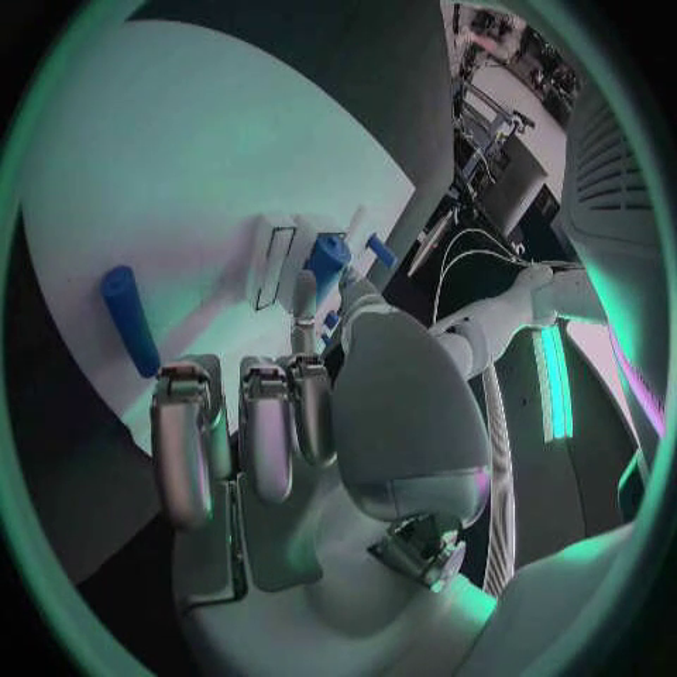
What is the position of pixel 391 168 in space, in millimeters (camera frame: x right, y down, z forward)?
(60, -142, 163)

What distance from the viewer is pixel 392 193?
20.5cm

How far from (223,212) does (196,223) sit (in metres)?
0.014

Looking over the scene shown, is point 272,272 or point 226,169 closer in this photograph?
point 226,169

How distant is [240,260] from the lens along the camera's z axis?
103 mm

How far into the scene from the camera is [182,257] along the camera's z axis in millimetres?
70

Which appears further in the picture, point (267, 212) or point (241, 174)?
point (267, 212)

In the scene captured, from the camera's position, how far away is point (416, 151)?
0.180 metres

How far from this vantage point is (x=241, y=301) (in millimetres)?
127

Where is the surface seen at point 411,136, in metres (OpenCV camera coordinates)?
(0.082, -0.172, 0.148)

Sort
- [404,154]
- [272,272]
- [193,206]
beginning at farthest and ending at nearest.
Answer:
[404,154], [272,272], [193,206]

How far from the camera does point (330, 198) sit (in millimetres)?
130

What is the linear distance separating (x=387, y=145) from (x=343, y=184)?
0.195 ft

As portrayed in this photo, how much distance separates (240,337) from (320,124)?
0.141 m

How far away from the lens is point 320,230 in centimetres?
12.1

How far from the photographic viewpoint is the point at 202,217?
68mm

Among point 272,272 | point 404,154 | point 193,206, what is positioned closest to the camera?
point 193,206

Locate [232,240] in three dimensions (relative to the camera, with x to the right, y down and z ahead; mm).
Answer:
(-55, -43, 90)

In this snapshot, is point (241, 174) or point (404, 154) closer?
point (241, 174)

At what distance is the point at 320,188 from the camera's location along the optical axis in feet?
0.380

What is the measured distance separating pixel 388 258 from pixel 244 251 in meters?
0.180

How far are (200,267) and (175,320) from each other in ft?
0.099
